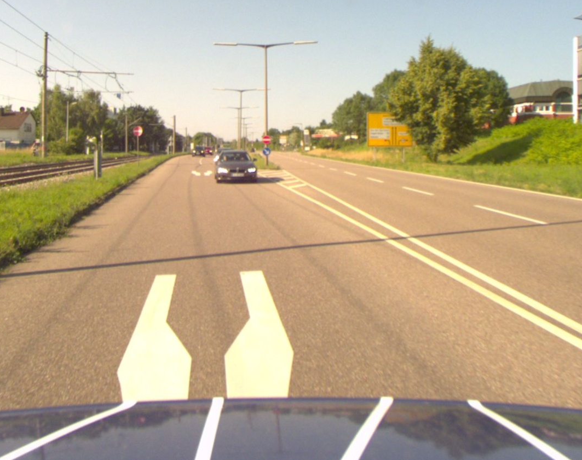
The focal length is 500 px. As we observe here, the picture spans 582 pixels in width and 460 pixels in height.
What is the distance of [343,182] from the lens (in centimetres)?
2466

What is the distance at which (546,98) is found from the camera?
71671 millimetres

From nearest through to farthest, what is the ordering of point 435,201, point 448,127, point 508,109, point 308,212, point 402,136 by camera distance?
point 308,212
point 435,201
point 448,127
point 402,136
point 508,109

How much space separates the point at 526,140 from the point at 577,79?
22.9 metres

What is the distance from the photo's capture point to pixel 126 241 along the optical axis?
9069 mm

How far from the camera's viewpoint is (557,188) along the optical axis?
63.3ft

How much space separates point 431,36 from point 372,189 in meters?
24.5

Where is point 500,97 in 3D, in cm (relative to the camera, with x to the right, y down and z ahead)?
(2630, -1728, 6666)

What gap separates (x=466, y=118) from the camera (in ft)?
124

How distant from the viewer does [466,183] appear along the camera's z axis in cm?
2265

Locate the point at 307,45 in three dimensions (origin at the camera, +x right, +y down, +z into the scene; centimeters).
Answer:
(111, -1298, 3421)

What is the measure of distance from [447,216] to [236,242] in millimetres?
5711

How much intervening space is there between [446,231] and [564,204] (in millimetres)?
6288

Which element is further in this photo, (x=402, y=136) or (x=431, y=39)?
(x=402, y=136)

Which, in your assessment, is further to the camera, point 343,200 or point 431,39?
point 431,39

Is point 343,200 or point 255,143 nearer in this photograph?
point 343,200

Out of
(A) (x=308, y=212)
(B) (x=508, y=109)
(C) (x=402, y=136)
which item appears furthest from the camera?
(B) (x=508, y=109)

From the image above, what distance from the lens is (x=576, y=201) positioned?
49.8 ft

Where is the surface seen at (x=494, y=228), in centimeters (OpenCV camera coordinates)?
(396, -12, 1083)

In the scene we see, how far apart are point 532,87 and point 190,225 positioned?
7386 cm

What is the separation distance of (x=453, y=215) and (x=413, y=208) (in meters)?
1.55

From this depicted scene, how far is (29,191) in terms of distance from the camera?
1364 cm

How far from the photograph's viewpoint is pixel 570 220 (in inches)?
464
